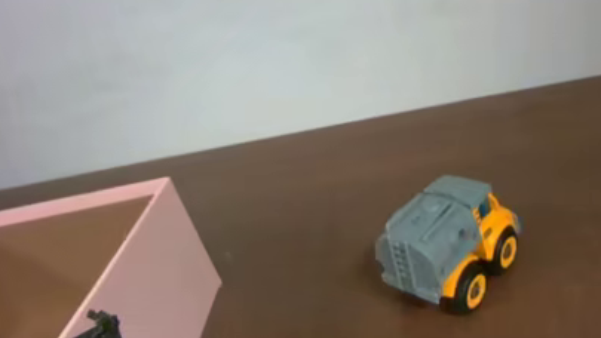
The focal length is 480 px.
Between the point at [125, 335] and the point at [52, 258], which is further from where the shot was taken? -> the point at [52, 258]
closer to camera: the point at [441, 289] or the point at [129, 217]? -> the point at [441, 289]
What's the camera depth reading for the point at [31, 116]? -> 70.1 cm
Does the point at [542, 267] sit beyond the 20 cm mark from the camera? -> yes
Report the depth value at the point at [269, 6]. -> 58.4 cm
